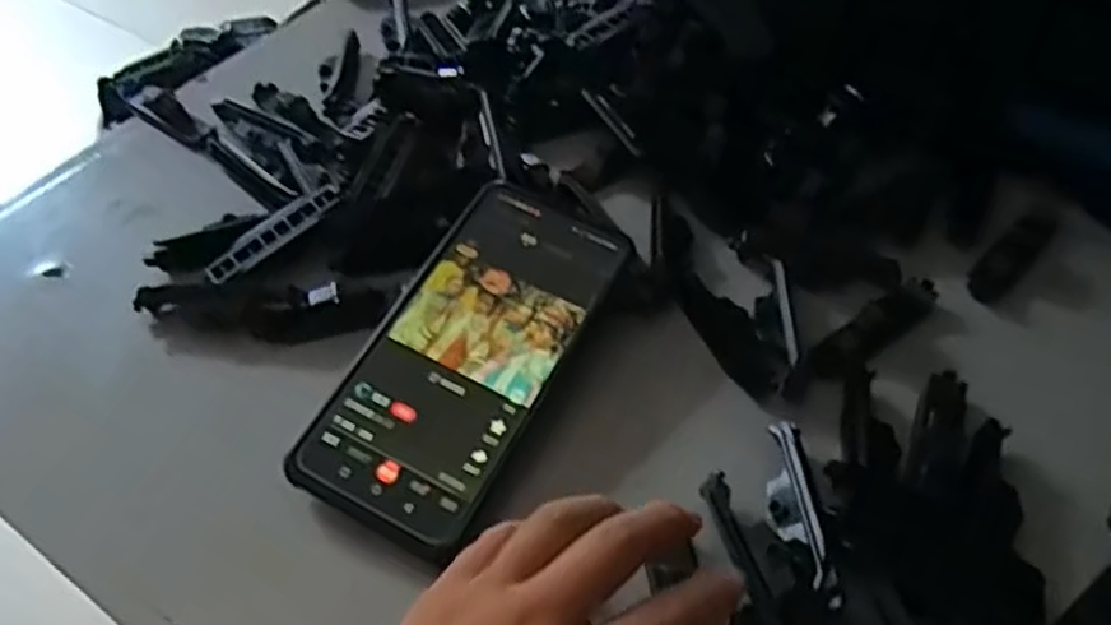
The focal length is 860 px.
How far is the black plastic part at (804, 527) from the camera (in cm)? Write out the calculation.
Edge pixels: (769, 424), (834, 611)
Physical size parallel to the image plane: about 7.6 cm
Apparent size = sqrt((834 - 769)^2 + (611 - 424)^2) = 198 px
Depth = focal length * physical size / apparent size = 860 * 7.6 / 198 = 33.0 cm
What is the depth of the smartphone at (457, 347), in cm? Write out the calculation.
Edge pixels: (546, 202), (362, 520)
Physical size parallel to the image plane: about 15.9 cm
Apparent size = sqrt((546 - 362)^2 + (520 - 202)^2) = 367 px
Depth = focal length * physical size / apparent size = 860 * 15.9 / 367 = 37.3 cm
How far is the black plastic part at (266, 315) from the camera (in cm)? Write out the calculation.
Edge pixels: (134, 309), (390, 306)
Physical size parallel to the image plane: about 12.0 cm
Apparent size = sqrt((390 - 134)^2 + (309 - 306)^2) = 256 px
Depth = focal length * physical size / apparent size = 860 * 12.0 / 256 = 40.3 cm
